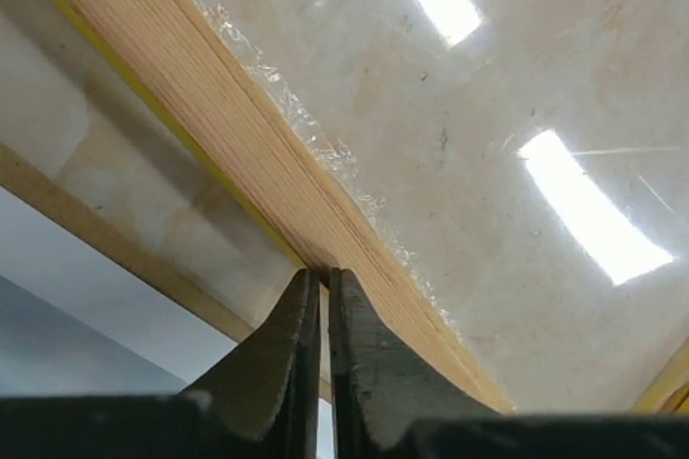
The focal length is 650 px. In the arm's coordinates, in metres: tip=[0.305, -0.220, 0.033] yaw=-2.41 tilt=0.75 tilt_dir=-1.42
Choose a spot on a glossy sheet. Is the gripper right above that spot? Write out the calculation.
Glossy sheet: pixel (576, 38)
Going straight down, the gripper lands at: (293, 261)
Error right in the picture ≈ 0.094 m
Error up in the picture ≈ 0.055 m
Picture right, in the arm's axes = (cos(yaw), sin(yaw)) = (cos(-2.41), sin(-2.41)) = (-0.744, -0.668)
Picture up, in the arm's axes = (-sin(yaw), cos(yaw)) = (0.668, -0.744)
Move = error right × picture right + error up × picture up = 0.094 × (-0.744, -0.668) + 0.055 × (0.668, -0.744) = (-0.033, -0.104) m
Target = tip + move = (0.305, -0.220) + (-0.033, -0.104) = (0.272, -0.324) m
Distance to move = √((-0.033)² + (-0.104)²) = 0.109 m
Lined up (within 0.02 m)? 0.109 ≥ 0.02, so no
